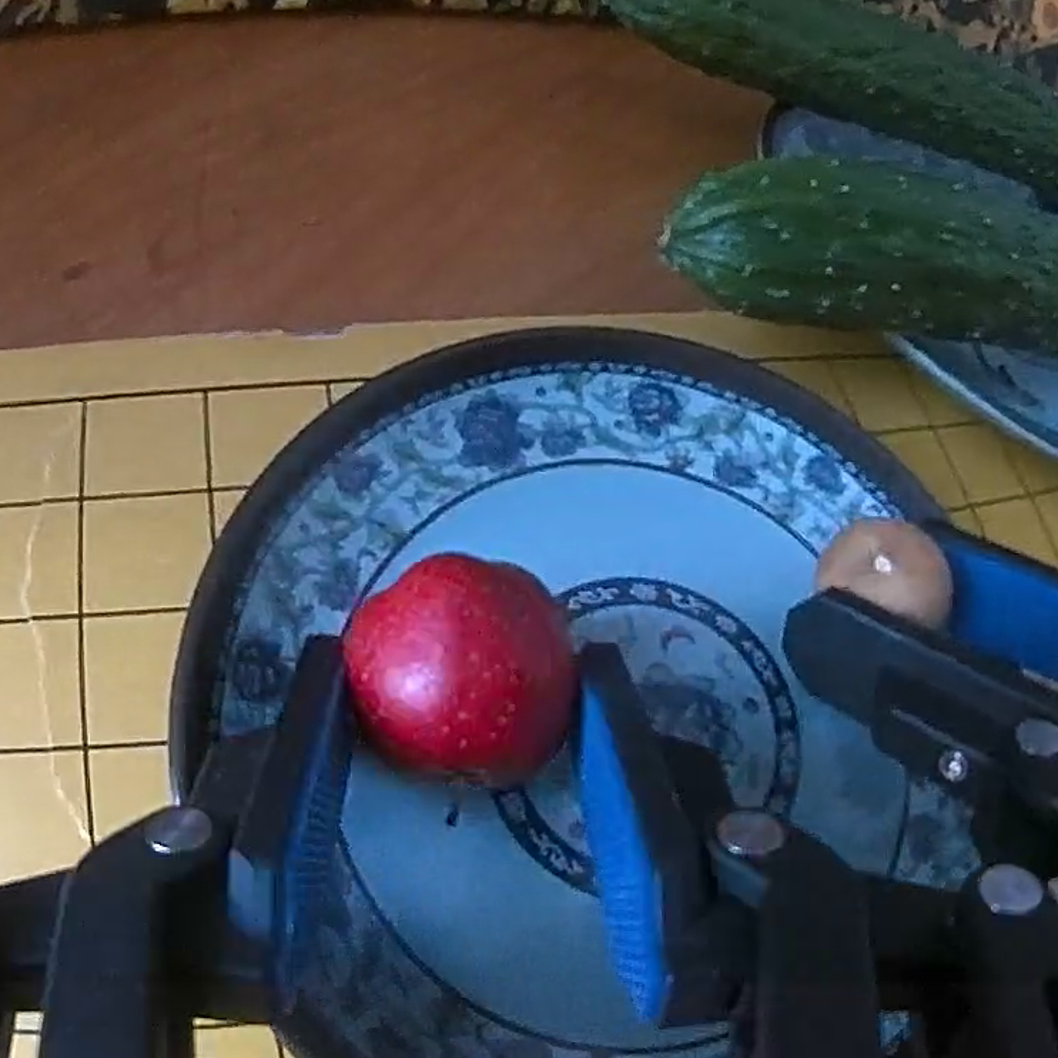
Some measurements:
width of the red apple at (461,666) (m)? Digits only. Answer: 0.030
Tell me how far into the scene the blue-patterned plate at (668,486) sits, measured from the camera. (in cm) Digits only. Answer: 16.2
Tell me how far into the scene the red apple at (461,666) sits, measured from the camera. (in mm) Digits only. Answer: 102
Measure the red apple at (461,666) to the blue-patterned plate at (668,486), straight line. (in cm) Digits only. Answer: 7.4
